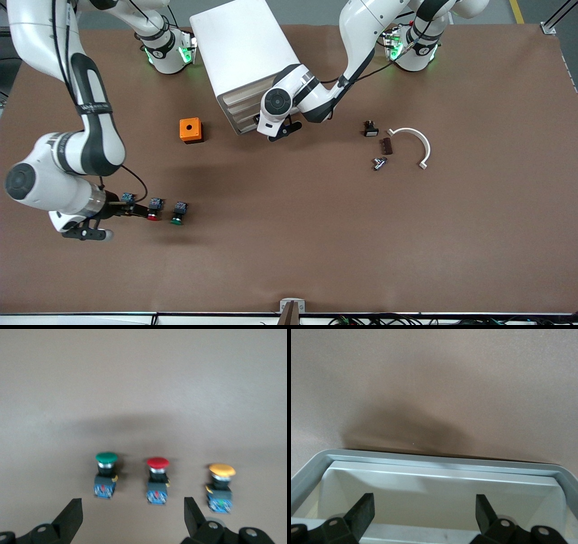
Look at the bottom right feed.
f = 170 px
What up/down adjustment of the end effector, in its own frame, centers it on the drawer located at (439, 481) in cm?
Up: 1.4 centimeters.
Is the drawer located at (439, 481) found on the right side of the jaws from the camera's view?
A) Yes
B) No
A) Yes
What advance is still needed to bring the fingertips level with the drawer located at (439, 481) in cm?
2.3 centimeters.
